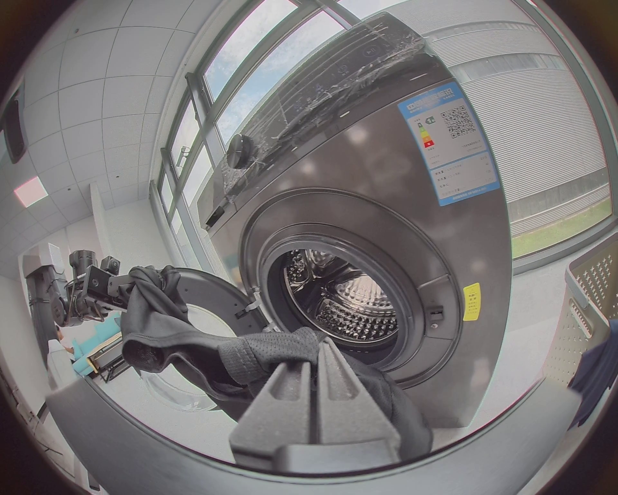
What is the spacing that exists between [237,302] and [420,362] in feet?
1.328

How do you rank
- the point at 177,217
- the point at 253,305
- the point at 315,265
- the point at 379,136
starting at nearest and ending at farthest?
1. the point at 379,136
2. the point at 253,305
3. the point at 315,265
4. the point at 177,217

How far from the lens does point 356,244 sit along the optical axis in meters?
0.216

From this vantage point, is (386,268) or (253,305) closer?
(386,268)

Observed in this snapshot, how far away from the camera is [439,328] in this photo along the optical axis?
0.590 ft

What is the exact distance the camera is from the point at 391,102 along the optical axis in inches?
4.84

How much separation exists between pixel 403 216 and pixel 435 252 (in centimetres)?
5.4

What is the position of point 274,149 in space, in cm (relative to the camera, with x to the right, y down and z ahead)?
(-4.9, -13.6, 20.9)

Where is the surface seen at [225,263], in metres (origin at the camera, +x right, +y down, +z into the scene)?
(-0.240, 0.046, 0.444)

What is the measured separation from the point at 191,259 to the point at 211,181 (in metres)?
3.144

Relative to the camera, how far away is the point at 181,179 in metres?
2.045

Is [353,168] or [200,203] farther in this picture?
[200,203]

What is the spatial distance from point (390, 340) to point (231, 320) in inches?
14.55

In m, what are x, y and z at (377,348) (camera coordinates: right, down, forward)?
(0.148, 0.220, 0.315)

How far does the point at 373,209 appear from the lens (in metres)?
0.183

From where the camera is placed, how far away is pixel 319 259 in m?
0.644

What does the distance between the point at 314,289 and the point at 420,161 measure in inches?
21.64

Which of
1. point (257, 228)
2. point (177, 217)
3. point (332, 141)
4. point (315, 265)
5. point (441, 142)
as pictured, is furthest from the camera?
point (177, 217)

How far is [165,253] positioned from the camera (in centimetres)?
278.4

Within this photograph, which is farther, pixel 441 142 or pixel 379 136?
pixel 379 136

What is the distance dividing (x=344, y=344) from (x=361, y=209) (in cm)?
34.9

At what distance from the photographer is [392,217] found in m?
0.173

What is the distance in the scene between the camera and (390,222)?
17.7 centimetres
